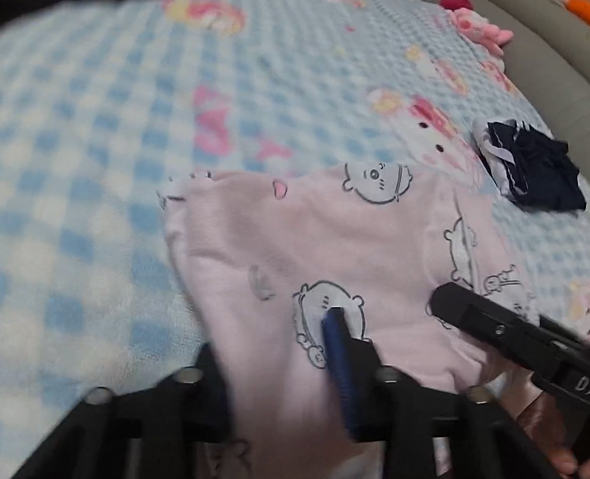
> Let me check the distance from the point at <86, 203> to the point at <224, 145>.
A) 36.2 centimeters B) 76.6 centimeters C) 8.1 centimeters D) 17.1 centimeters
C)
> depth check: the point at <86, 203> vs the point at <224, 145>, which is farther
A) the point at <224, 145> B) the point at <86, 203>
A)
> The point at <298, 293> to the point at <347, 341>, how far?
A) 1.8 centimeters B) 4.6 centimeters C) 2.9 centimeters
C)
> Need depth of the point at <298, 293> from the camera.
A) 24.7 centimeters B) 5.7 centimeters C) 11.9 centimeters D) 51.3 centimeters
C)
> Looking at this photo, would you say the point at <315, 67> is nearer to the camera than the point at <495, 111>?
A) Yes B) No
A)
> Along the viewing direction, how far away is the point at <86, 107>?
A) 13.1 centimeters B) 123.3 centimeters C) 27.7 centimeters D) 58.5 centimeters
A)
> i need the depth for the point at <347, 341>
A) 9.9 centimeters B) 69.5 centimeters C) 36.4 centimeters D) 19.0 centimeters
A)
